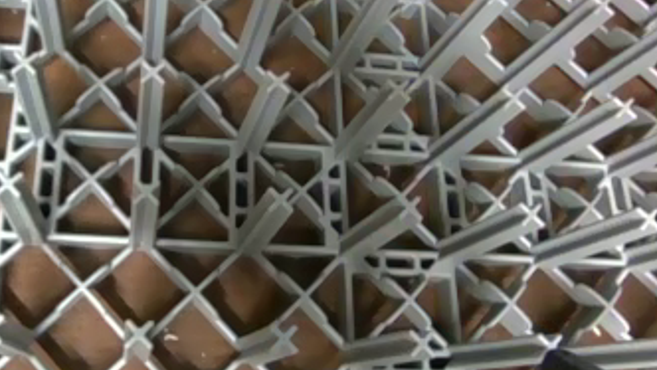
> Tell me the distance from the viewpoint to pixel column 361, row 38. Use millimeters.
Approx. 340 mm
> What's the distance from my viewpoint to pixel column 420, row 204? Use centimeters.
Approx. 36.7 cm
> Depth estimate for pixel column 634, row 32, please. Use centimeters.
Approx. 45.1 cm
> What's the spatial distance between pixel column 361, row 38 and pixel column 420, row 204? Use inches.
Approx. 3.8 in
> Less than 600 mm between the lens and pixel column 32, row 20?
Yes
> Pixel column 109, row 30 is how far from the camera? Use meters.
Approx. 0.347 m
